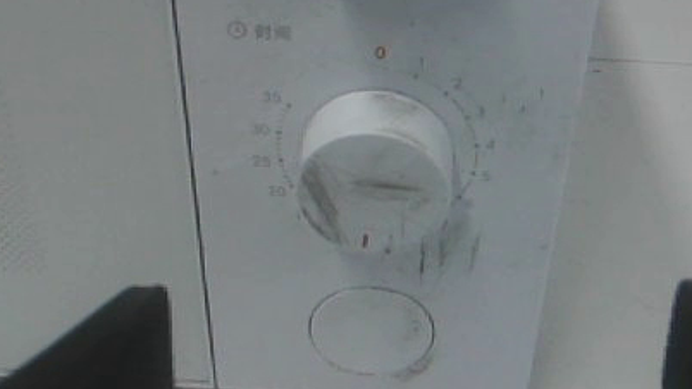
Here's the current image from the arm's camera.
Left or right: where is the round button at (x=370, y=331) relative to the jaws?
The answer is left.
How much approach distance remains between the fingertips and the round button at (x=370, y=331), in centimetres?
10.7 centimetres in the pointing direction.
